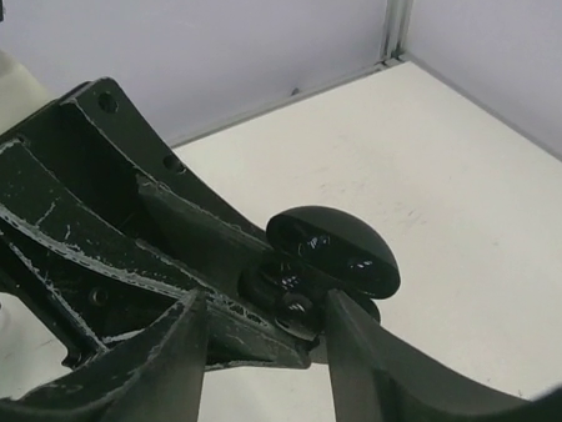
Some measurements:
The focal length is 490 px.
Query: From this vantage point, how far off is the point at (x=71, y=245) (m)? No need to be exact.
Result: 0.15 meters
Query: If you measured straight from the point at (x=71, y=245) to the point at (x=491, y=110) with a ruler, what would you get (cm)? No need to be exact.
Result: 72 centimeters
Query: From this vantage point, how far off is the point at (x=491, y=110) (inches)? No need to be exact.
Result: 29 inches
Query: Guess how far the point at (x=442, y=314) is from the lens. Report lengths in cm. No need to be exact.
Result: 48 centimeters
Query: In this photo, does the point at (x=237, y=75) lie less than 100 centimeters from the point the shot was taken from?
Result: yes
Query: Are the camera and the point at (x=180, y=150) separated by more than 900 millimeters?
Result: no
